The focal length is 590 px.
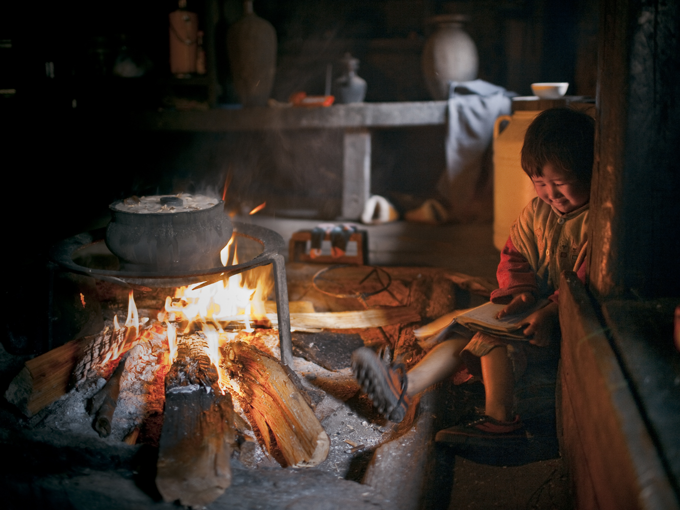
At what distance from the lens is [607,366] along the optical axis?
1614mm

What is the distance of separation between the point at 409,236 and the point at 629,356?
3784 mm

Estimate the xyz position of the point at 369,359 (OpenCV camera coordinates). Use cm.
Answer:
(11, 41, 229)

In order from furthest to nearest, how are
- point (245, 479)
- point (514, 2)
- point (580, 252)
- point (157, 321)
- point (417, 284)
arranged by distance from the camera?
point (514, 2)
point (417, 284)
point (157, 321)
point (580, 252)
point (245, 479)

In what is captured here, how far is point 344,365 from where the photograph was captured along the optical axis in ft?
10.1

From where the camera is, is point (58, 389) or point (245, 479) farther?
point (58, 389)

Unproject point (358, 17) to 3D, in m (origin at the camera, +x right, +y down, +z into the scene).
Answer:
(0.21, -2.66, 6.58)

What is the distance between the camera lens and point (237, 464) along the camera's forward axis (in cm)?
214

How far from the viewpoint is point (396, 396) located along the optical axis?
7.85 ft

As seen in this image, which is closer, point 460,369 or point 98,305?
point 460,369

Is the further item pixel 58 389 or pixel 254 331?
pixel 254 331

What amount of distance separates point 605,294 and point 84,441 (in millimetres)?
2001

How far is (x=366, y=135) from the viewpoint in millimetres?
5684

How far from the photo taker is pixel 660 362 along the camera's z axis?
1.64 metres

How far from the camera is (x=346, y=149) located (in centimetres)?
573

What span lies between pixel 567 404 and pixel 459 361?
0.58 metres

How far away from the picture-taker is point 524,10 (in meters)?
6.12

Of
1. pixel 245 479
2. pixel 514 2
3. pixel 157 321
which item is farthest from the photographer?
pixel 514 2

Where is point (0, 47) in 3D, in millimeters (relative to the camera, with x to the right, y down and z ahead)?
(-3581, -2187, 6273)

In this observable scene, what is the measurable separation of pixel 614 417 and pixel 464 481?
91 cm

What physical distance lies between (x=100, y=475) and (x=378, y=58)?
226 inches

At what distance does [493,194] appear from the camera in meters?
5.80

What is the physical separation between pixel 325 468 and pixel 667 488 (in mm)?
1337
